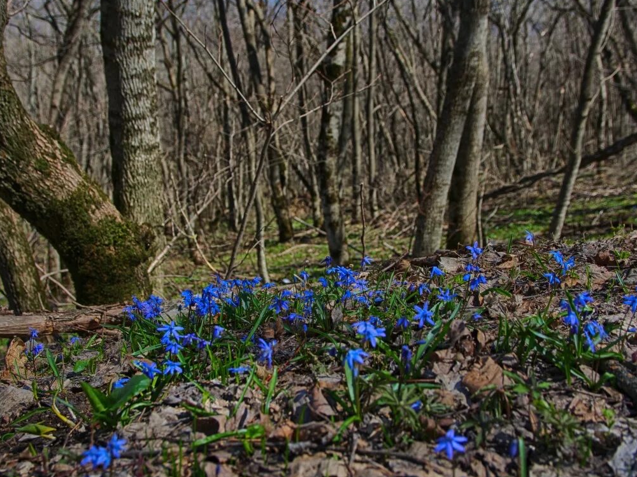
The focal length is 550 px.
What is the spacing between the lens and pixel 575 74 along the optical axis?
65.3 ft

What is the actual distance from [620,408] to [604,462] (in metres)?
0.32

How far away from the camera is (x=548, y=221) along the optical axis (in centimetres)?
1115

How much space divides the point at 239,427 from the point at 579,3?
443 inches

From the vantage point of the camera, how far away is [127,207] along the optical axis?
5.89 metres

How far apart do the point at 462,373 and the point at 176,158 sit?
1282 cm

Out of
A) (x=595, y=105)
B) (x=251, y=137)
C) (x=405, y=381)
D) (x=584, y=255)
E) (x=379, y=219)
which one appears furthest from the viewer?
(x=595, y=105)

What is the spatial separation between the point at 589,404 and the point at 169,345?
1.78m

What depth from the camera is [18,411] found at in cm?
264

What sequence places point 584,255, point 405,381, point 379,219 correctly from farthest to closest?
point 379,219, point 584,255, point 405,381

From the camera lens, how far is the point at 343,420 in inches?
85.3

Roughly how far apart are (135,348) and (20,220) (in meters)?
4.80

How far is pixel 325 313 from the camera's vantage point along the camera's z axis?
112 inches

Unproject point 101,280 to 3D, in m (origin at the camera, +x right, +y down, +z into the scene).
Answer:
(-2.04, 0.39, 5.24)

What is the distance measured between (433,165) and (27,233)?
8611mm

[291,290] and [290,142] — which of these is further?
[290,142]

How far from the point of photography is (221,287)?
3346mm

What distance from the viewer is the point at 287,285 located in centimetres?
456

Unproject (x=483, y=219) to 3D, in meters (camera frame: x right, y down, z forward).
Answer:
(3.62, -0.41, 12.04)

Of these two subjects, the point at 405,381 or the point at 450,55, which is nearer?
the point at 405,381

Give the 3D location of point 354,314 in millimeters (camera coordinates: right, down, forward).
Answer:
(194, 408, 2959)

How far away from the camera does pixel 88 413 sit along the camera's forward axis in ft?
8.25

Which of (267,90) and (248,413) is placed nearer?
(248,413)
